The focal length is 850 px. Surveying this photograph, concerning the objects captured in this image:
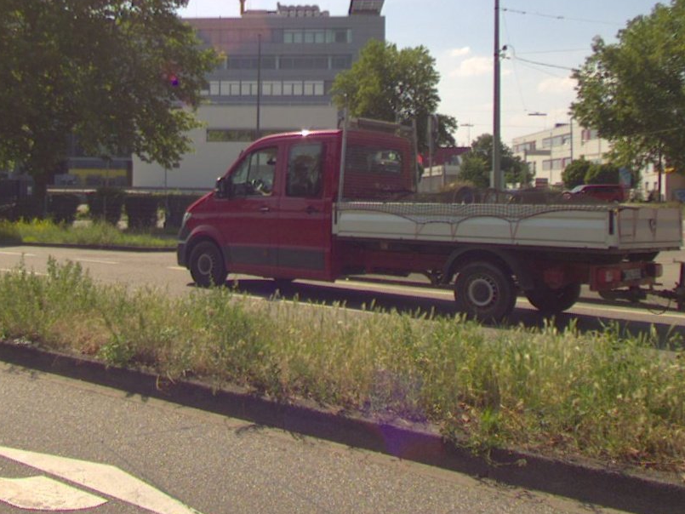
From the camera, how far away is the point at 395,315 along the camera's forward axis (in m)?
10.5

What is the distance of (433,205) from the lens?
1166 cm

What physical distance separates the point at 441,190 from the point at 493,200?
183cm

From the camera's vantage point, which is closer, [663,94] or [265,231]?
[265,231]

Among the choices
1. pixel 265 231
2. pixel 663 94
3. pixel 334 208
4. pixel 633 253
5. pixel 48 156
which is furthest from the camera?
pixel 663 94

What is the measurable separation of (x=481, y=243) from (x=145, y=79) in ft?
97.0

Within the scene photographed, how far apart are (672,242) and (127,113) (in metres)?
28.0

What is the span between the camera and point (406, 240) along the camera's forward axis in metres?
10.5

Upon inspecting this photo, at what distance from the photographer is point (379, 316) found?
1041 centimetres

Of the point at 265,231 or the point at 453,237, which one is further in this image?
the point at 265,231

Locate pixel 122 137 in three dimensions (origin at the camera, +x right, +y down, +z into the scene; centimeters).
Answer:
(-905, -476, 3398)

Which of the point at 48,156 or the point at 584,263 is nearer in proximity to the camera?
the point at 584,263

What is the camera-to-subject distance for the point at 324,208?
11260 mm

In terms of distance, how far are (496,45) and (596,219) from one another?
29647mm

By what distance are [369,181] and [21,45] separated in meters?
24.0

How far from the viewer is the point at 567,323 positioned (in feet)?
30.9

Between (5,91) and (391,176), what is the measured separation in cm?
2658

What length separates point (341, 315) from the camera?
1033 centimetres

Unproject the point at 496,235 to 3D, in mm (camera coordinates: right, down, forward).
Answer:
(1661, -250, 9753)

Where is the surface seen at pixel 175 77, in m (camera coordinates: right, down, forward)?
(-7.38, -7.76, 36.68)

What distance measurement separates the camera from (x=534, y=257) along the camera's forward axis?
32.8ft

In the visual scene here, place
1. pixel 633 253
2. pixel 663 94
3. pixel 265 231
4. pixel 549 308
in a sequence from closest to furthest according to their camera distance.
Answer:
pixel 633 253 → pixel 549 308 → pixel 265 231 → pixel 663 94

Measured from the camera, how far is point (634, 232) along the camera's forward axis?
8909mm
